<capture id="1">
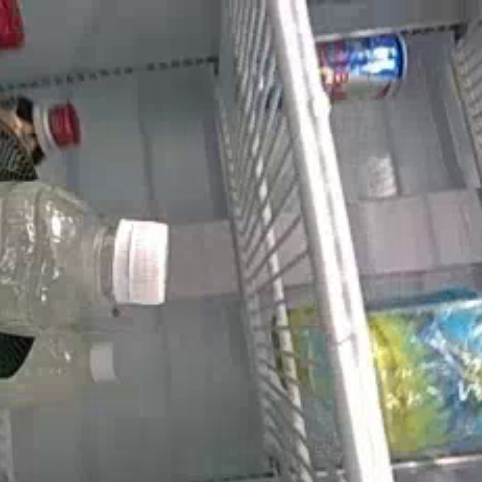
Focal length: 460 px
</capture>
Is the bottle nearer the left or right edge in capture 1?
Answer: Left.
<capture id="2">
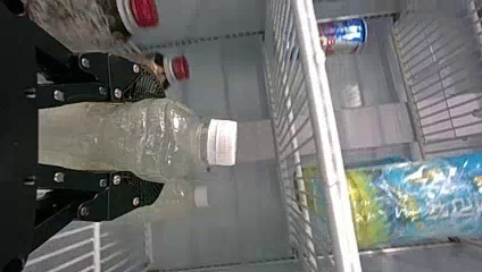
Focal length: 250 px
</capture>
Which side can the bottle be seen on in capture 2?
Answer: Left.
